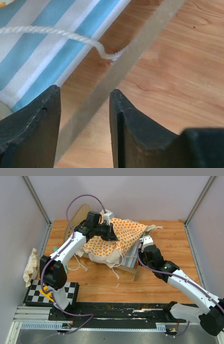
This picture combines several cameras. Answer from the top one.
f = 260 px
| sensor-to-pixel column 139, row 36 distance | 7.3 inches |
| pixel column 15, row 110 depth estimate | 8.7 inches |
| sensor-to-pixel column 34, row 95 distance | 8.9 inches |
| depth of the wooden side rail at column 154, row 26 | 7.4 inches |
